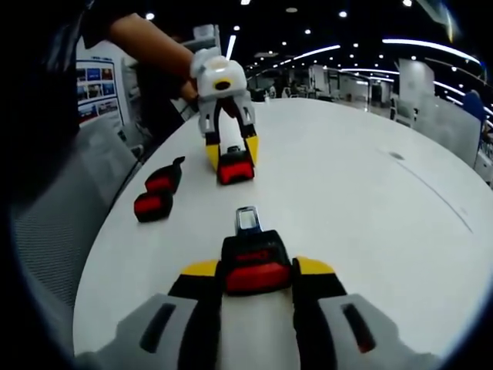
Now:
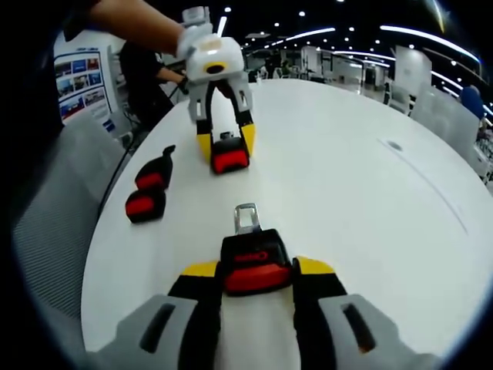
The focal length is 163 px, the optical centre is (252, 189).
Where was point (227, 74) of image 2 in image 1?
[233, 91]
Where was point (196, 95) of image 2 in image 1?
[206, 111]
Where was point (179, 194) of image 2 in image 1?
[185, 199]
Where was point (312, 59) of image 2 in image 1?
[319, 78]
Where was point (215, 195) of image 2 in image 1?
[220, 200]
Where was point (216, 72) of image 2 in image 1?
[223, 88]
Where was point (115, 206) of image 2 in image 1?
[123, 207]
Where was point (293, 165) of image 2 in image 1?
[296, 175]
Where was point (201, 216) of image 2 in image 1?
[205, 219]
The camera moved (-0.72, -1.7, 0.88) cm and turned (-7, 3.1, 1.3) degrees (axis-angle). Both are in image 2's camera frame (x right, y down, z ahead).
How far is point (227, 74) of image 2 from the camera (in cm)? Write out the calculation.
Match in image 1: (233, 91)
Lens distortion: too large to triangulate
Estimated depth ≈ 17.6 cm
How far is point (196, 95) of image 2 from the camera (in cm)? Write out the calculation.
Match in image 1: (206, 111)
Lens distortion: too large to triangulate
Estimated depth ≈ 20.3 cm
